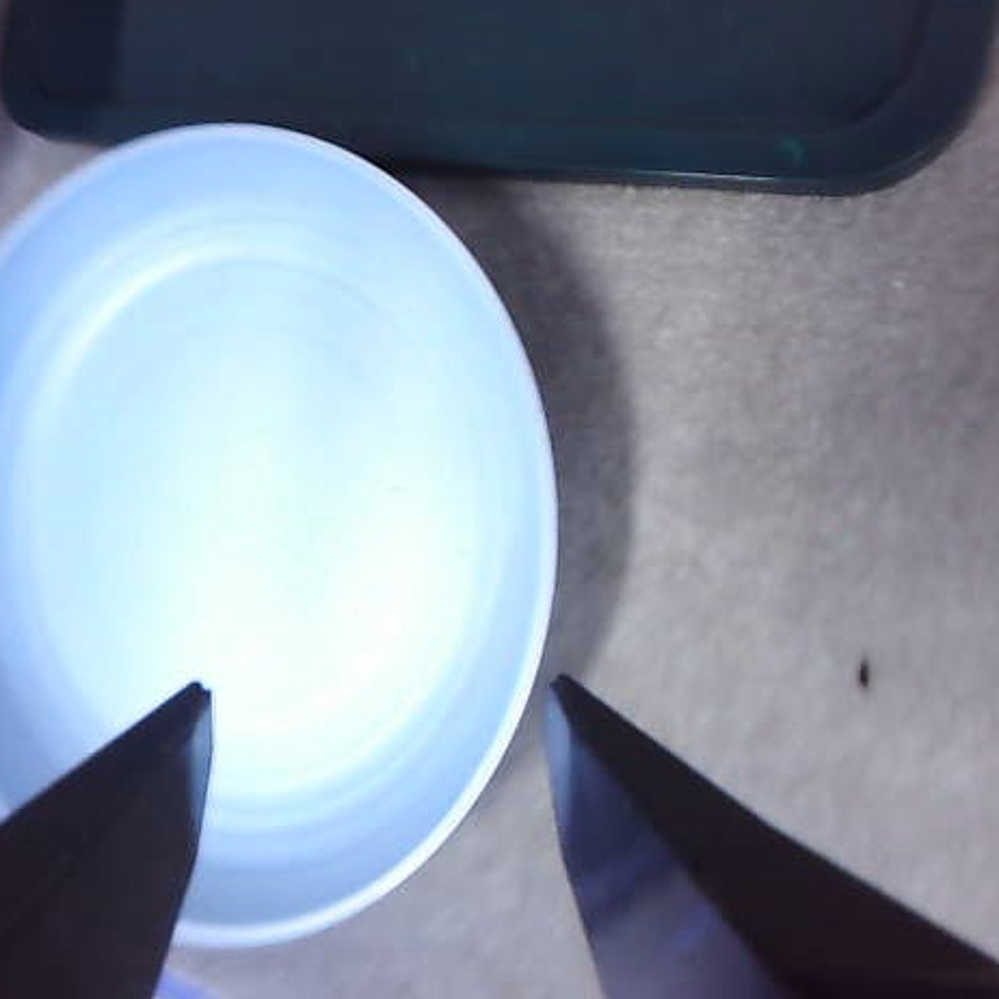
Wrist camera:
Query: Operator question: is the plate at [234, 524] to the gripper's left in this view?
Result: Yes.
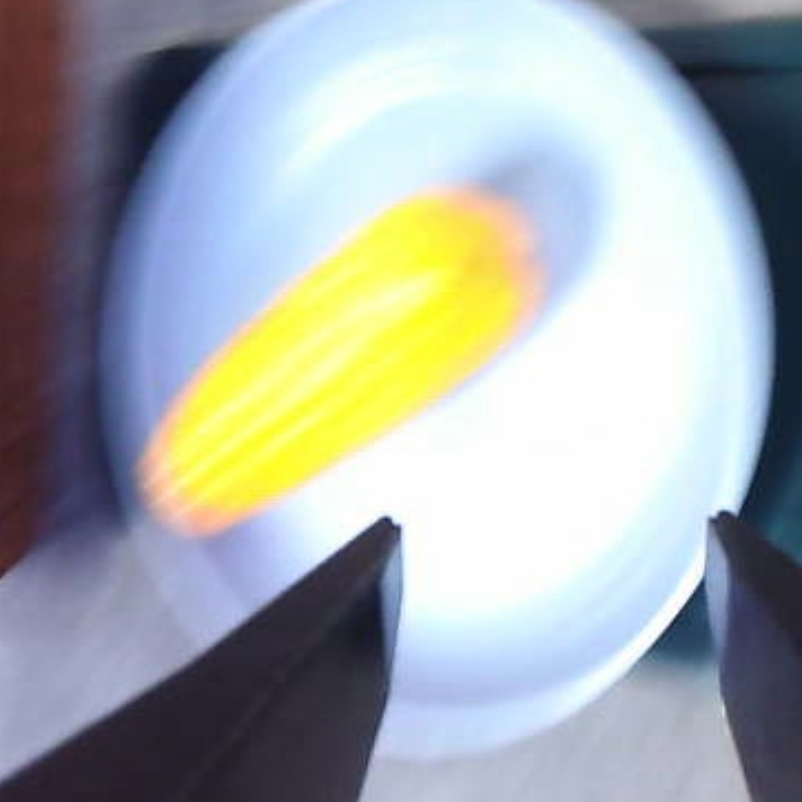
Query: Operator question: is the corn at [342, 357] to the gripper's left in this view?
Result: Yes.
